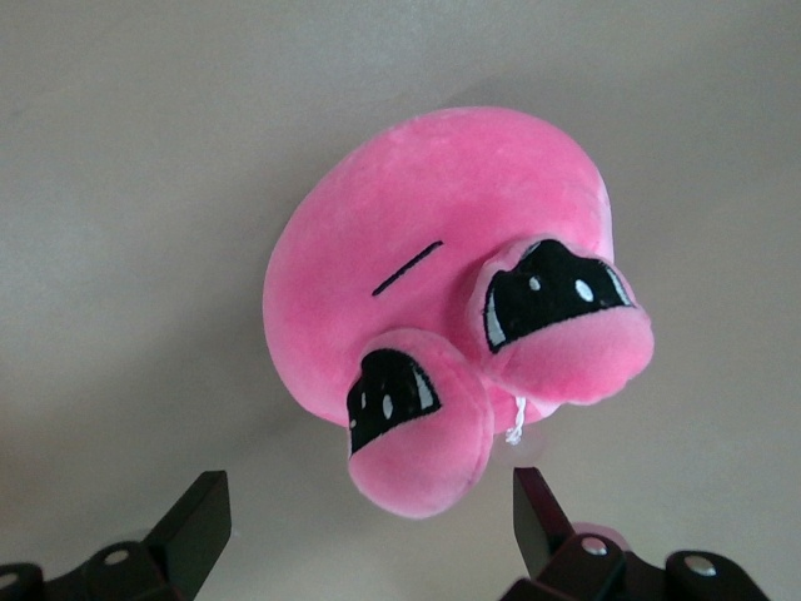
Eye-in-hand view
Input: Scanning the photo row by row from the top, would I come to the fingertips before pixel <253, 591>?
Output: Yes.
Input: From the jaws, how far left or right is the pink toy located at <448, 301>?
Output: I'd say 2.8 centimetres right.
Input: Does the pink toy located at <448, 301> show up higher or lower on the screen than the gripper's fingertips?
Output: The pink toy located at <448, 301> is higher in the photo.
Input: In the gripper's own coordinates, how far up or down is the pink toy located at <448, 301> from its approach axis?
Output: Estimate: 5.8 centimetres up.
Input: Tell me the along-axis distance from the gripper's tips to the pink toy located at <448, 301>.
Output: It's 2.0 centimetres.
